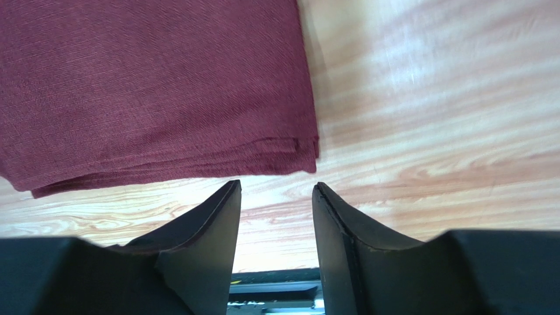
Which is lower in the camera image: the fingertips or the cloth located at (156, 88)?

the fingertips

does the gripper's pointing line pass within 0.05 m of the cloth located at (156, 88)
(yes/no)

no

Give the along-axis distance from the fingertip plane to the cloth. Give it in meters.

0.063

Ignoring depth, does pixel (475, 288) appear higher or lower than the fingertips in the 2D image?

lower

